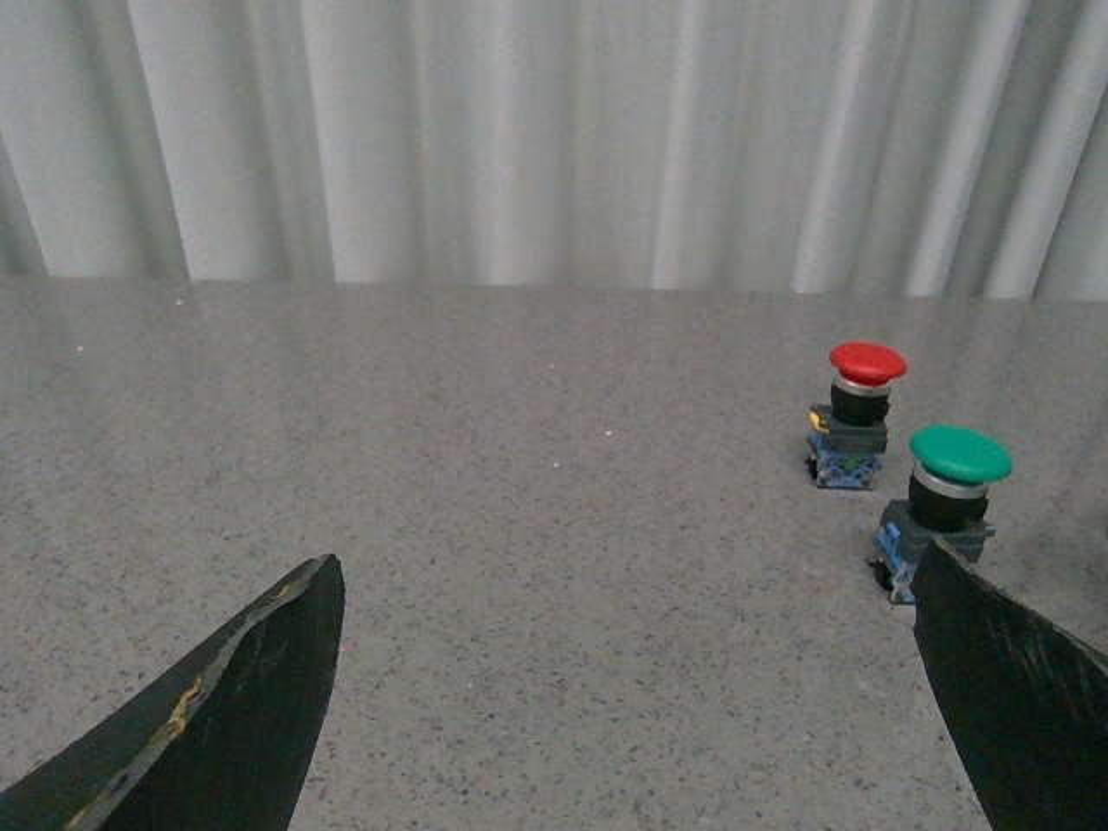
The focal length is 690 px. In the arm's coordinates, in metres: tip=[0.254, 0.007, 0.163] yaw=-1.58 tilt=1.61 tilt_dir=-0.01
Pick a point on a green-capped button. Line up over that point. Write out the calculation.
Green-capped button: pixel (959, 454)
Where the gripper would land: below the picture
Offset right in the picture ≈ 0.158 m
Offset up in the picture ≈ 0.160 m
Picture right, in the arm's axes = (cos(yaw), sin(yaw)) = (cos(-1.58), sin(-1.58)) = (-0.009, -1.000)
Picture up, in the arm's axes = (-sin(yaw), cos(yaw)) = (1.000, -0.009)
Move = offset right × picture right + offset up × picture up = 0.158 × (-0.009, -1.000) + 0.160 × (1.000, -0.009) = (0.159, -0.159) m
New position = tip + move = (0.254, 0.007) + (0.159, -0.159) = (0.413, -0.152) m
Length of the move = √(0.159² + (-0.159)²) = 0.225 m
Lined up to begin with (within 0.02 m)? 0.225 ≥ 0.02, so no
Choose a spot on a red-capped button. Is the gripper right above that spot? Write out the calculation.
Red-capped button: pixel (871, 364)
Where the gripper would land: below the picture
Offset right in the picture ≈ 0.155 m
Offset up in the picture ≈ 0.245 m
Picture right, in the arm's axes = (cos(yaw), sin(yaw)) = (cos(-1.58), sin(-1.58)) = (-0.009, -1.000)
Picture up, in the arm's axes = (-sin(yaw), cos(yaw)) = (1.000, -0.009)
Move = offset right × picture right + offset up × picture up = 0.155 × (-0.009, -1.000) + 0.245 × (1.000, -0.009) = (0.244, -0.157) m
New position = tip + move = (0.254, 0.007) + (0.244, -0.157) = (0.498, -0.150) m
Length of the move = √(0.244² + (-0.157)²) = 0.290 m
Lined up (within 0.02 m)? 0.290 ≥ 0.02, so no
